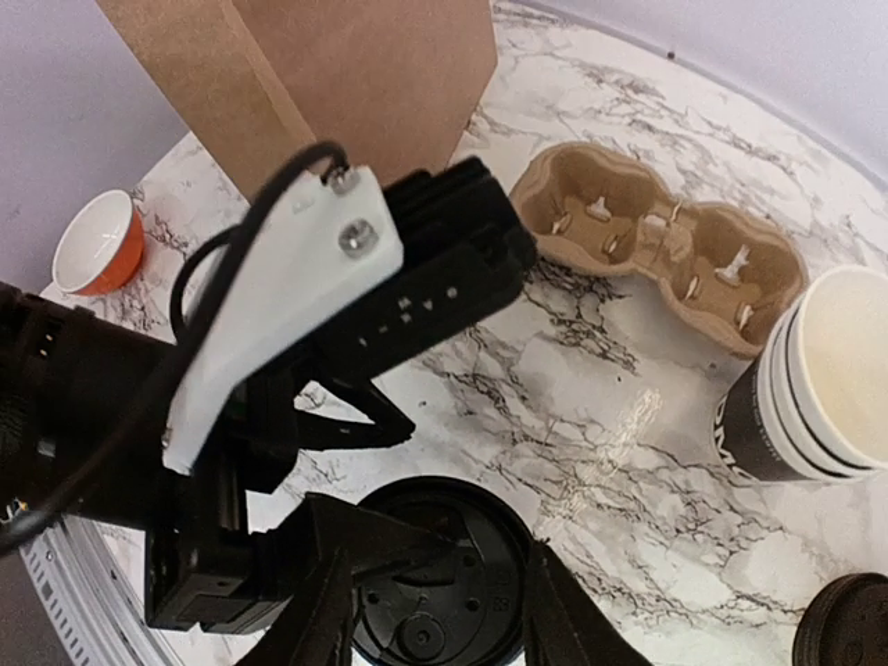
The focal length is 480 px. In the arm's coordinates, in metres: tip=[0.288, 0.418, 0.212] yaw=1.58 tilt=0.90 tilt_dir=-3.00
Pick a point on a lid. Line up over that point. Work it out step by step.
Lid: at (451, 611)
Where the gripper would land: (492, 547)
Offset right in the image ≈ -0.008 m
Offset up in the image ≈ -0.021 m
Image right, in the arm's axes = (cos(yaw), sin(yaw)) = (cos(1.58), sin(1.58)) = (-0.009, 1.000)
Image up, in the arm's axes = (-sin(yaw), cos(yaw)) = (-1.000, -0.009)
Move = offset right × image right + offset up × image up = -0.008 × (-0.009, 1.000) + (-0.021) × (-1.000, -0.009) = (0.021, -0.008) m
New position = tip + move = (0.288, 0.418) + (0.021, -0.008) = (0.309, 0.410) m
Distance to move = √(0.021² + (-0.008)²) = 0.022 m
Already lined up (within 0.02 m)? 0.022 ≥ 0.02, so no
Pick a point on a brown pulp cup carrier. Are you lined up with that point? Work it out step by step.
Brown pulp cup carrier: at (602, 215)
Where the gripper would land: (492, 547)
Offset right in the image ≈ 0.099 m
Offset up in the image ≈ 0.227 m
Image right, in the arm's axes = (cos(yaw), sin(yaw)) = (cos(1.58), sin(1.58)) = (-0.009, 1.000)
Image up, in the arm's axes = (-sin(yaw), cos(yaw)) = (-1.000, -0.009)
Move = offset right × image right + offset up × image up = 0.099 × (-0.009, 1.000) + 0.227 × (-1.000, -0.009) = (-0.228, 0.097) m
New position = tip + move = (0.288, 0.418) + (-0.228, 0.097) = (0.060, 0.515) m
Distance to move = √((-0.228)² + 0.097²) = 0.248 m
Lined up (within 0.02 m)? 0.248 ≥ 0.02, so no
